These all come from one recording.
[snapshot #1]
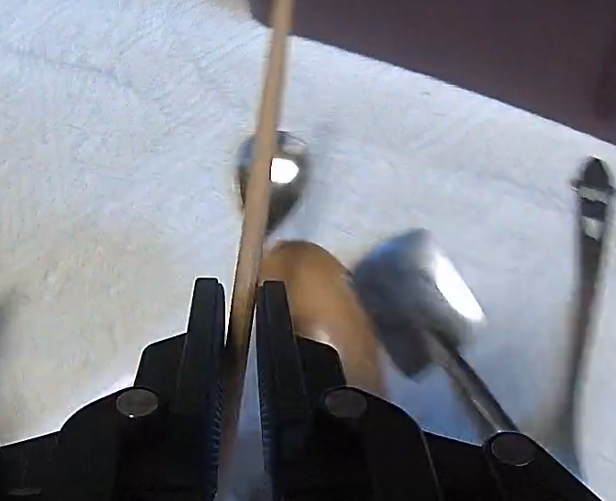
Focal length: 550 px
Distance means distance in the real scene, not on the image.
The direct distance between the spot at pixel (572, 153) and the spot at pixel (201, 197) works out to 5.4 in.
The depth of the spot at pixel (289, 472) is 3.0 in.
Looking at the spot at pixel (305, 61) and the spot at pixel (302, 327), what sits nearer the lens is the spot at pixel (302, 327).
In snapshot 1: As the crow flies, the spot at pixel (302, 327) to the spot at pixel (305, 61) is 4.2 in.
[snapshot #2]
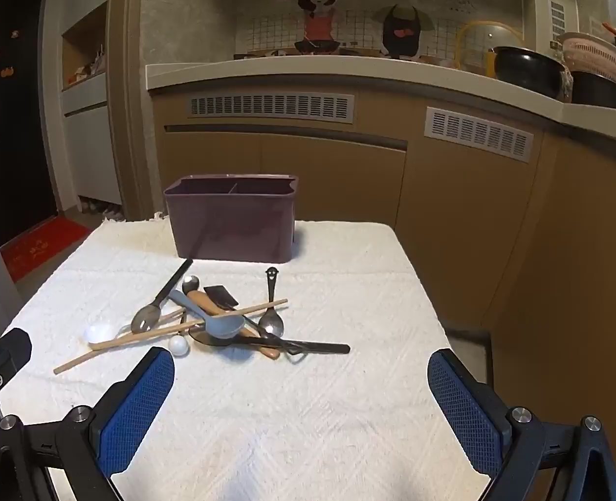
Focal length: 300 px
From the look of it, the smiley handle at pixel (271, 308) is 13.7 in from the camera.
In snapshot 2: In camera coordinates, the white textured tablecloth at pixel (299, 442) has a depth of 8.3 in.
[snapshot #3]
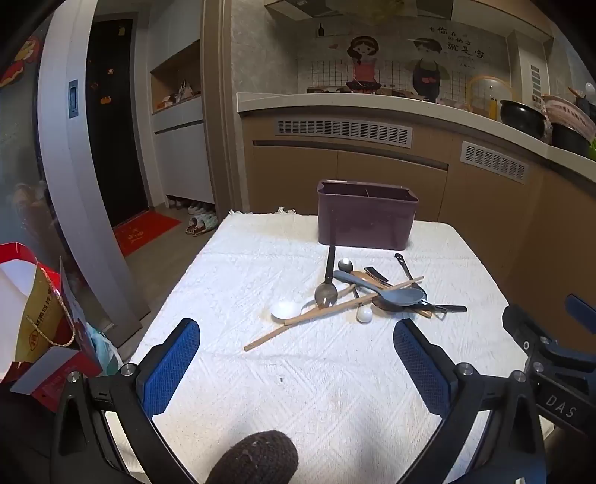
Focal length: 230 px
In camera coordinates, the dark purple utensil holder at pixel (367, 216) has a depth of 15.8 in.
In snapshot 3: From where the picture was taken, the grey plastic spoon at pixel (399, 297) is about 11.5 in away.
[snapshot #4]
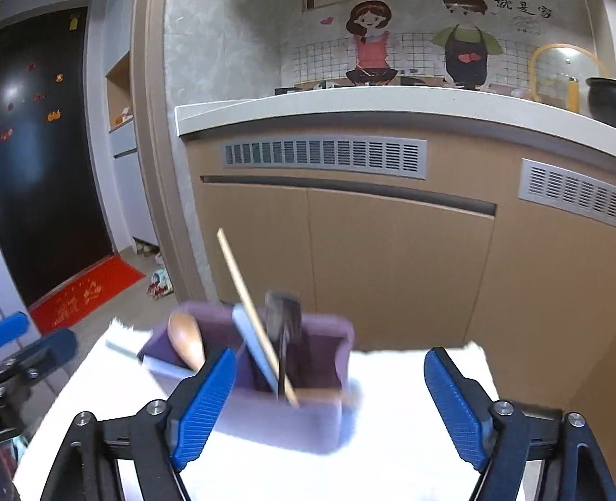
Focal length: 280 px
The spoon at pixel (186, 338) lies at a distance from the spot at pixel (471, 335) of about 25.5 in.
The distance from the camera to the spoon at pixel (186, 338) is 10.2 in.
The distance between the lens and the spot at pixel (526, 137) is 14.9 in.
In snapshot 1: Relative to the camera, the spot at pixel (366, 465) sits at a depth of 2.9 in.
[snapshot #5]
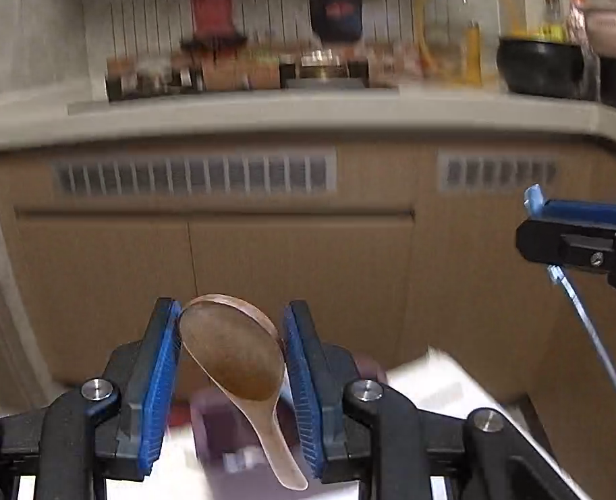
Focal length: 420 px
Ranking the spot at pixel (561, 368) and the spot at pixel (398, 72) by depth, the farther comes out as the spot at pixel (398, 72).
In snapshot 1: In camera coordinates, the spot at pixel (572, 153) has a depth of 7.4 in.
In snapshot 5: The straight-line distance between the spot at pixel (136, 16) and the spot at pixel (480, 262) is 49.0 in.
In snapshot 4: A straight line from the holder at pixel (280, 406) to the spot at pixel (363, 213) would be 20.9 in long.
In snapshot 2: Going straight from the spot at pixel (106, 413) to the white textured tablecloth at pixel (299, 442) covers 7.7 in.
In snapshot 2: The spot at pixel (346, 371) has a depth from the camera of 11.0 in.
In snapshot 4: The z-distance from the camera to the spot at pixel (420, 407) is 10.1 in.
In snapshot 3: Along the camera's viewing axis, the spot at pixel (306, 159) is 37.8 in out.
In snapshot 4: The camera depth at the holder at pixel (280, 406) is 7.1 in.
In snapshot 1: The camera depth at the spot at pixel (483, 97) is 7.8 in.
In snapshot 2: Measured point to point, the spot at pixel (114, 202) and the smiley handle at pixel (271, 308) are 72.5 in apart.
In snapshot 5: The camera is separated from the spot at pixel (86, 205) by 31.3 in.
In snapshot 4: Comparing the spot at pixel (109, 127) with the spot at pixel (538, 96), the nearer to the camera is the spot at pixel (538, 96).
